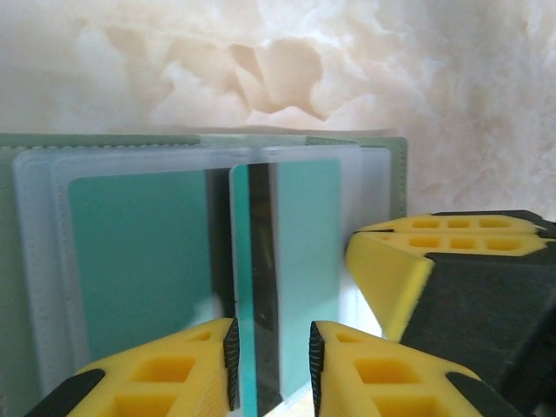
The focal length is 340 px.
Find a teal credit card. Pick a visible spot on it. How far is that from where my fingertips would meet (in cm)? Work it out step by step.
Where the fingertips would meet: pixel (275, 336), depth ≈ 9.4 cm
Teal credit card: pixel (155, 255), depth ≈ 9.3 cm
Ahead = object depth − fingertip depth = 9.3 − 9.4 = -0.1 cm
Right of the fingertips ≈ -3.3 cm
Down from the fingertips ≈ -2.2 cm
Straight-line distance = √(ahead² + right² + down²) = √((-0.1)² + (-3.3)² + (-2.2)²) = 4.0 cm
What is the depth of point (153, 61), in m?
0.094
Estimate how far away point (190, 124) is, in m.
0.103
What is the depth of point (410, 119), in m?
0.168
